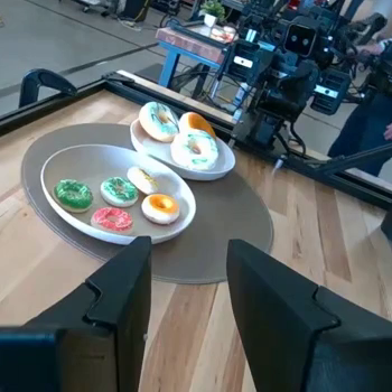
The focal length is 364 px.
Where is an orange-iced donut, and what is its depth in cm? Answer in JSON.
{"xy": [159, 207], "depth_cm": 46.8}
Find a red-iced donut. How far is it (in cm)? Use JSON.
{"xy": [113, 220], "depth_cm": 41.7}
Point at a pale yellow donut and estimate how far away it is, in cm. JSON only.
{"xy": [141, 179], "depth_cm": 49.0}
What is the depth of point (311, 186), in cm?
73.6
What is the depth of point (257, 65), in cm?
56.8
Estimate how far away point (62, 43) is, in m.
4.15
